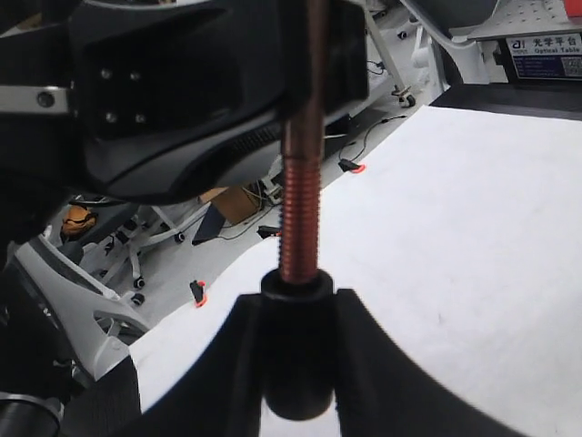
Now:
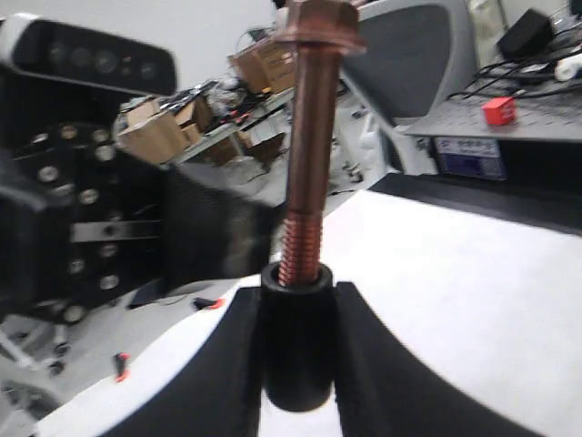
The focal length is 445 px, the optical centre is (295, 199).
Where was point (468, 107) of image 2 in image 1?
[543, 1]
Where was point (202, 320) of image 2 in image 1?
[266, 248]
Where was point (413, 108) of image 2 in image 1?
[471, 13]
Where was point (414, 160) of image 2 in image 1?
[477, 72]
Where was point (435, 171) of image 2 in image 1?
[505, 79]
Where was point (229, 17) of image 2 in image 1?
out of view
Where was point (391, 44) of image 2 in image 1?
out of view
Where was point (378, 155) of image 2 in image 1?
[433, 73]
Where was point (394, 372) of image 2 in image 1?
on the gripper
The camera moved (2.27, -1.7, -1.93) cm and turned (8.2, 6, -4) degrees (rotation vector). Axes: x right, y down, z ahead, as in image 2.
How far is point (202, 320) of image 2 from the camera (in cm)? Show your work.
In image 1: (266, 248)
Lens distortion: small
With the camera's turn undone = (266, 248) rotated by (-8.2, -6, 4) degrees = (211, 311)
Disparity in x = 211 - 202 = 9 px, too small to triangulate
Depth ≈ 68.2 cm
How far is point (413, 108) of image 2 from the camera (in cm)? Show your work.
In image 1: (471, 13)
Lens distortion: small
With the camera's turn undone = (471, 13) rotated by (-8.2, -6, 4) degrees = (422, 99)
Disparity in x = 422 - 413 = 9 px, too small to triangulate
Depth ≈ 137.2 cm
